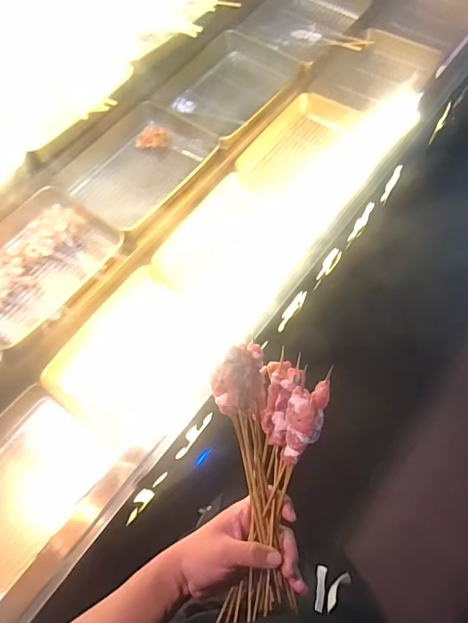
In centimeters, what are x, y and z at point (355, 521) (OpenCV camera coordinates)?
(43.9, 75.6, 149.1)

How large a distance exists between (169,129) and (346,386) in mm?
1114

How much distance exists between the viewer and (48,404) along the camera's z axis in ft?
3.035

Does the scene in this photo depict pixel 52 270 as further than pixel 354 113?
No

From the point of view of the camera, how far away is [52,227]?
985 mm

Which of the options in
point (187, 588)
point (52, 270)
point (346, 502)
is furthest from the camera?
point (346, 502)

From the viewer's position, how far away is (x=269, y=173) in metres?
1.181

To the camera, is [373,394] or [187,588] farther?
[373,394]

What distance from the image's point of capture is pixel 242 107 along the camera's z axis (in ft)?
3.807

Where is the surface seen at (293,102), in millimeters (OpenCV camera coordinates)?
(179, -625, 1264)

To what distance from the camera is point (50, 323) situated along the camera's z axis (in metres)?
0.868

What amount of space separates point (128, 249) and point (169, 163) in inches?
12.80

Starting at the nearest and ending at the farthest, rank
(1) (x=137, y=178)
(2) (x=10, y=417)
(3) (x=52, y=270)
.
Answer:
(2) (x=10, y=417) → (3) (x=52, y=270) → (1) (x=137, y=178)

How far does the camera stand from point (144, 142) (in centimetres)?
112.1

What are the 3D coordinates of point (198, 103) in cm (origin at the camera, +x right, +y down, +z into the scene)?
(-9.9, -58.6, 119.5)

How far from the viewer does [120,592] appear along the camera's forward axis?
0.430 m

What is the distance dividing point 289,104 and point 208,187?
1.337ft

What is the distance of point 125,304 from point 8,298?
248 millimetres

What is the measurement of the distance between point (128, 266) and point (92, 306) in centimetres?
12.3

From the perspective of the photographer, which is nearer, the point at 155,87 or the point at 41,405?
the point at 41,405

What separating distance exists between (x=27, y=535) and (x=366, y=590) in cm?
110.6

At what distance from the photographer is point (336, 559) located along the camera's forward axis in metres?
1.462

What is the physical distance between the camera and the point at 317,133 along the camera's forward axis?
52.05 inches
